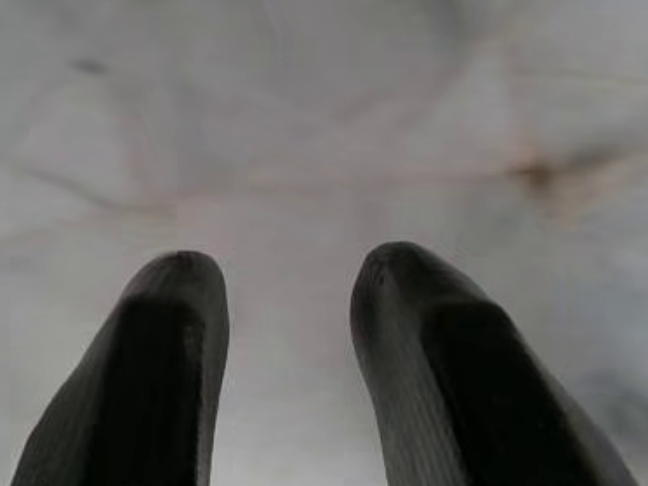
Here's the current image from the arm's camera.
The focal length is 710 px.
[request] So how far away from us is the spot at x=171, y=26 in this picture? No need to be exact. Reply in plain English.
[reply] 0.76 meters, roughly.
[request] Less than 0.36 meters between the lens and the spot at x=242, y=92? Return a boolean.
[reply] False
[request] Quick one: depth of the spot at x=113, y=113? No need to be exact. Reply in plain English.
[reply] Around 0.75 meters.
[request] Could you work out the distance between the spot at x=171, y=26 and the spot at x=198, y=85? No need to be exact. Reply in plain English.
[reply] My estimate is 0.07 meters.
